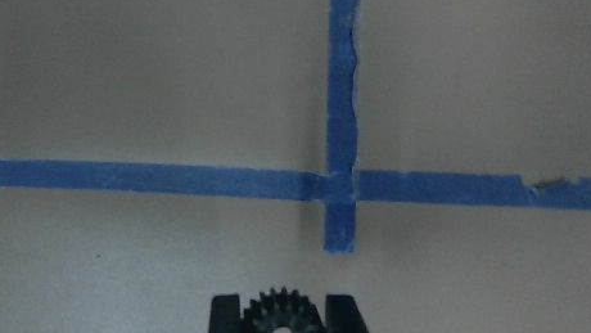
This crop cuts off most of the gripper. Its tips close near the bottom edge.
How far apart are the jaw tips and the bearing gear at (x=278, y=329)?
0.4 cm
